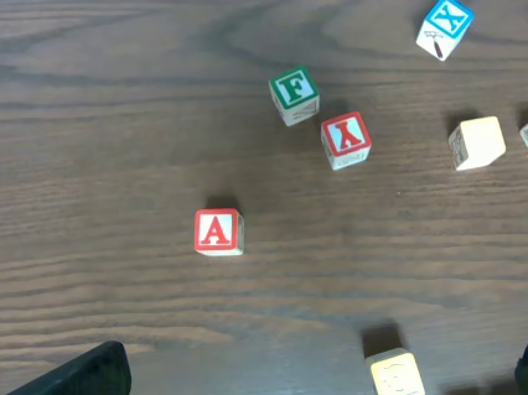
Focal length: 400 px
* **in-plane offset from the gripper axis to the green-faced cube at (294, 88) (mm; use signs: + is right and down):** [-19, -30]
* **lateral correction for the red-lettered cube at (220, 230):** left
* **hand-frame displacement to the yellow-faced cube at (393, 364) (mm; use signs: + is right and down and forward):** [50, 134, 132]
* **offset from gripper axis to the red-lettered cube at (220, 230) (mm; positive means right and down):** [-71, 59]
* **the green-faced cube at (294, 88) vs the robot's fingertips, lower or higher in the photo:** higher
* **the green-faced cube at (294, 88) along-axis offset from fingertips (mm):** 252
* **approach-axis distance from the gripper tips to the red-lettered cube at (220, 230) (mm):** 185
